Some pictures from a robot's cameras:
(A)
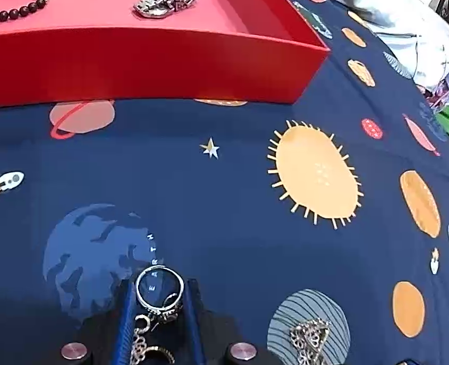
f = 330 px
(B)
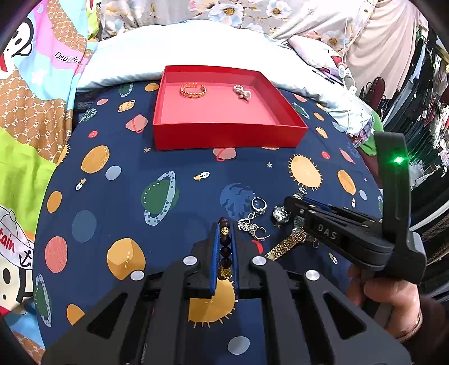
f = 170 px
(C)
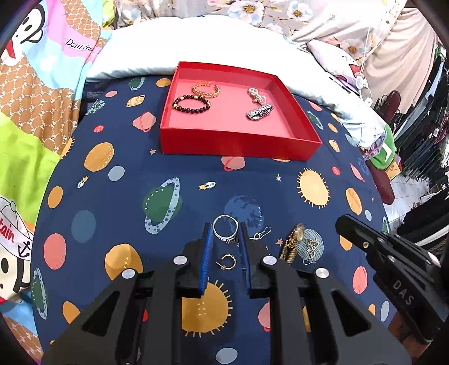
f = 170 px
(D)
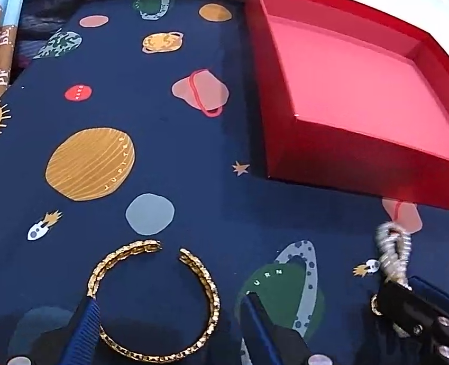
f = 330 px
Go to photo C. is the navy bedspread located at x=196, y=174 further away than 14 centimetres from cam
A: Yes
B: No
A
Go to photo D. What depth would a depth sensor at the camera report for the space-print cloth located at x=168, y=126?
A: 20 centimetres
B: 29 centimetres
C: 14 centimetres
A
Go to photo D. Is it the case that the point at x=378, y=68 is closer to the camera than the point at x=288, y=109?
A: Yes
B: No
B
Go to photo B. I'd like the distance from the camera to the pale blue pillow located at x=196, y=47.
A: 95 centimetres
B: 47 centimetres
B
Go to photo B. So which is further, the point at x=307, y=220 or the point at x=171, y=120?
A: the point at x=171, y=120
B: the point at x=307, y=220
A
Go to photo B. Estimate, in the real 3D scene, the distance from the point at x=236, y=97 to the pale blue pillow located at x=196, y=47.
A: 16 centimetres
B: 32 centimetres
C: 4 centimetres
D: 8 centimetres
B
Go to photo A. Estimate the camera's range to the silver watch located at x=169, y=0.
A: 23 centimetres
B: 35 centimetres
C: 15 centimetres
A
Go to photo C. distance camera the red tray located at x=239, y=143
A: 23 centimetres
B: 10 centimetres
A
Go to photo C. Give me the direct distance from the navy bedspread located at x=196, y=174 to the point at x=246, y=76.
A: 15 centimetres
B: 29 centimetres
B
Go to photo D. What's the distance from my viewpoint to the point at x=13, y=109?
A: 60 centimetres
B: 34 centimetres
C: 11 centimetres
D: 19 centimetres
D
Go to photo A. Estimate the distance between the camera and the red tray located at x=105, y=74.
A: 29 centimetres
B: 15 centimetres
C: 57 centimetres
B
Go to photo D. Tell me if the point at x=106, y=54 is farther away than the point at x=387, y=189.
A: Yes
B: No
A
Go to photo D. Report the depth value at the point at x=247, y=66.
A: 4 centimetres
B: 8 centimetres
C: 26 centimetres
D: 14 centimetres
C
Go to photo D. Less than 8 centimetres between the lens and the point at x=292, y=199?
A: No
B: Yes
A
